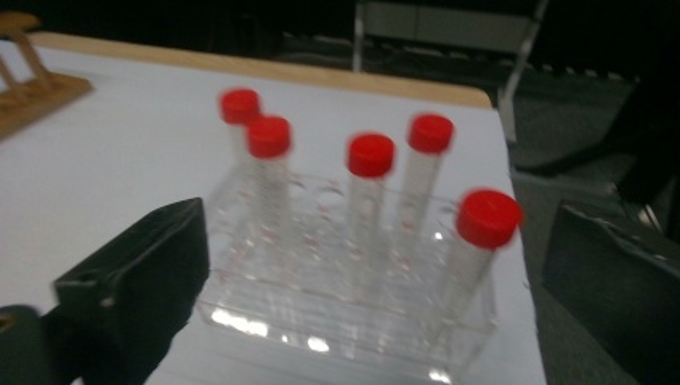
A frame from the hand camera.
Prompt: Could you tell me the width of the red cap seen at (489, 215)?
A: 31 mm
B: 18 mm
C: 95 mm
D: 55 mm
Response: B: 18 mm

